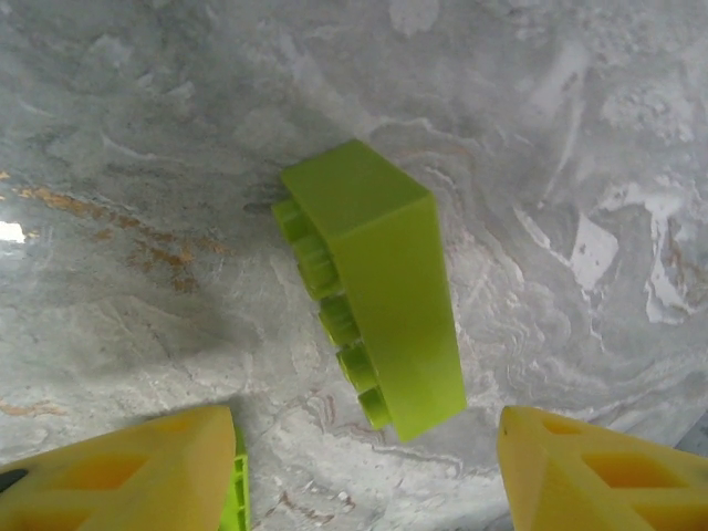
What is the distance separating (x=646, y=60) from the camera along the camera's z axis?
11.5 cm

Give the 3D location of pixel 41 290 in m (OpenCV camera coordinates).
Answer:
(-0.062, 0.005, 0.083)

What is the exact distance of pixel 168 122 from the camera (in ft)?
0.254

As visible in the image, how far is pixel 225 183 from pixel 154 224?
16 mm

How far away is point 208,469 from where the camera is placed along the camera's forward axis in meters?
0.080

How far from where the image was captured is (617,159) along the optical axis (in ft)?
0.429

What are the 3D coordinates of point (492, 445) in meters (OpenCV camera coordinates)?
(0.061, 0.082, 0.197)

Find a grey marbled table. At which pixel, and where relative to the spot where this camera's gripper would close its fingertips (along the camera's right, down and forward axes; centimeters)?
(553,166), offset (5.3, -6.3, 2.8)

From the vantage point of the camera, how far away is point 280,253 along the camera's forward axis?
0.101 m

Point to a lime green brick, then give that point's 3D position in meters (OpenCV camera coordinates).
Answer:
(376, 300), at (0.003, 0.006, 0.076)

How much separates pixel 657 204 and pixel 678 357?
0.130m

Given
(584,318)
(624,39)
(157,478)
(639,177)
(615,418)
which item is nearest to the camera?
(157,478)

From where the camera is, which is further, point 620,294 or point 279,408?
point 620,294

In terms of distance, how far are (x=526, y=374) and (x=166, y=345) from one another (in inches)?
5.40

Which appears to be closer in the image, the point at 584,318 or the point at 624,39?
the point at 624,39

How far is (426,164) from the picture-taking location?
0.104m

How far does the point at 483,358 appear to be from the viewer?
157mm

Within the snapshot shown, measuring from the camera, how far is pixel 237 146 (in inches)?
3.31

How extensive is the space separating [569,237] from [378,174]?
89 mm
